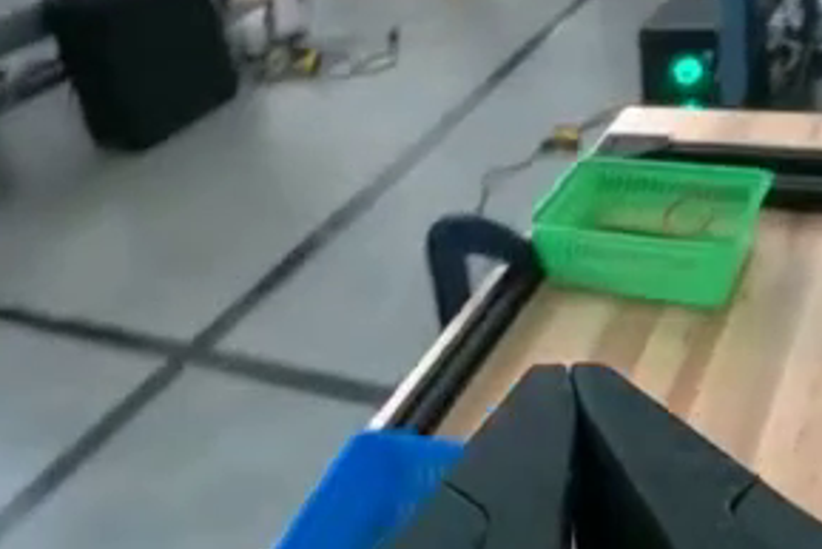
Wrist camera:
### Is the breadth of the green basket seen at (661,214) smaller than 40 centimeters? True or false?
True.

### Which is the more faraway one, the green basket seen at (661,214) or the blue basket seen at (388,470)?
The green basket.

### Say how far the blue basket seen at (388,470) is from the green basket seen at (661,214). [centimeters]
Somewhere around 32.7 centimeters.

